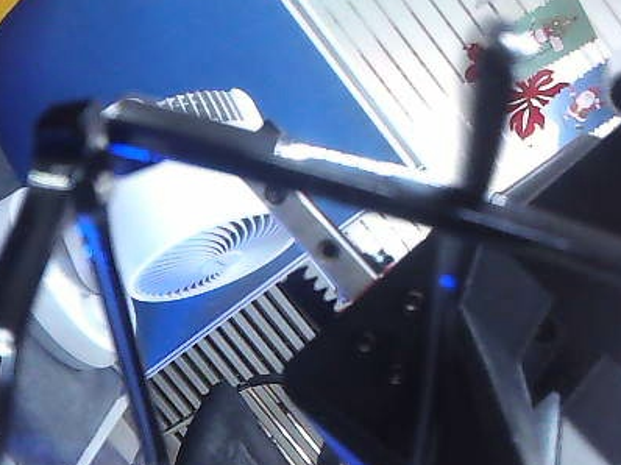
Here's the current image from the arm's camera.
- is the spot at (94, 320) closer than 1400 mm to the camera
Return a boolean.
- true
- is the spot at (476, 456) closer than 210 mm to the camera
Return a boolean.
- true
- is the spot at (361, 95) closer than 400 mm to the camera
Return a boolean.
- false
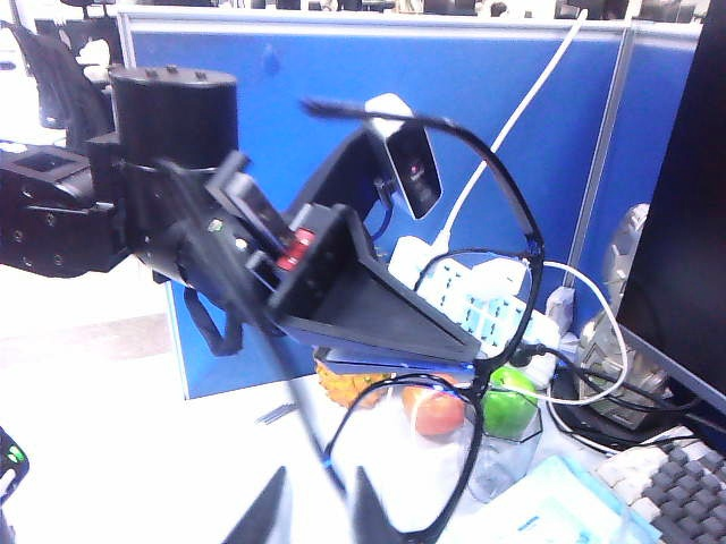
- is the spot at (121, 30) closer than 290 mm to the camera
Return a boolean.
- false
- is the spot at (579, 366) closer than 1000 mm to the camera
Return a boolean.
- true
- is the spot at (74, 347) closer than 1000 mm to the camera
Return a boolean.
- false
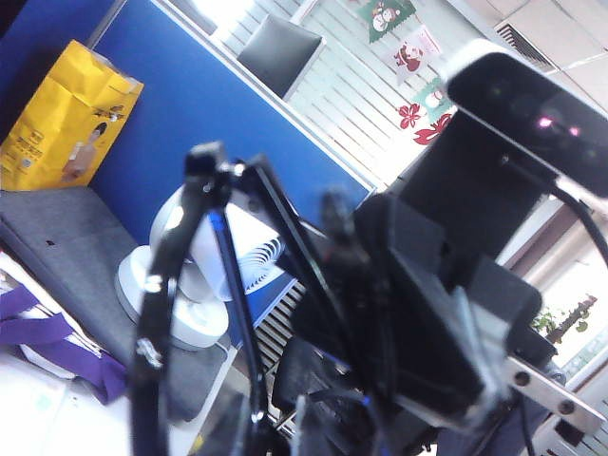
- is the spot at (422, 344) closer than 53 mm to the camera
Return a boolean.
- false
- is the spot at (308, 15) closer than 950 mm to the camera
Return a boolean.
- false
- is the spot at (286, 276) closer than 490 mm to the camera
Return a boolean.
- false
